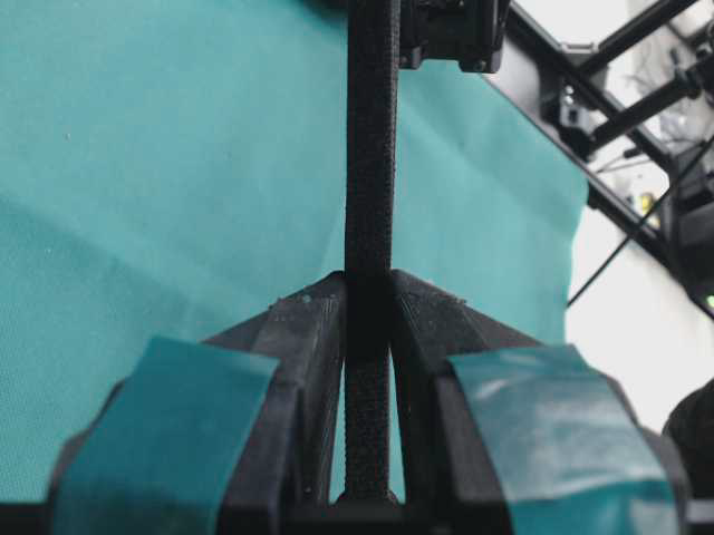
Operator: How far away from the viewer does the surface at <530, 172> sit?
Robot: Roughly 65 cm from the viewpoint.
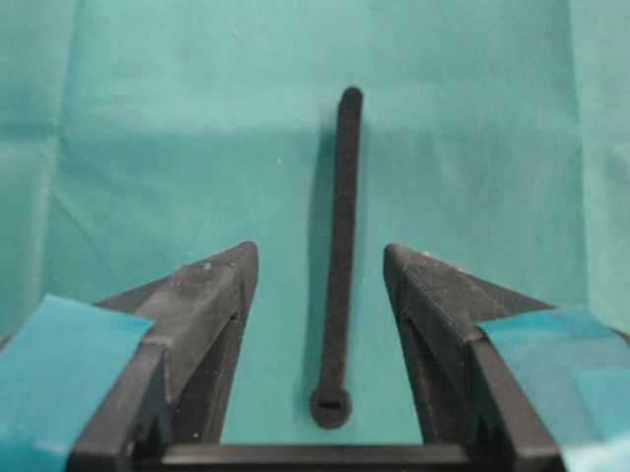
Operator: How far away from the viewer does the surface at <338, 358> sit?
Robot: Roughly 25 cm from the viewpoint.
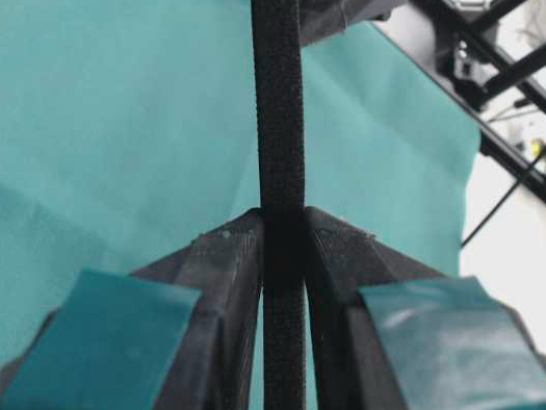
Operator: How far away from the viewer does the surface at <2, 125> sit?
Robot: Roughly 35 cm from the viewpoint.
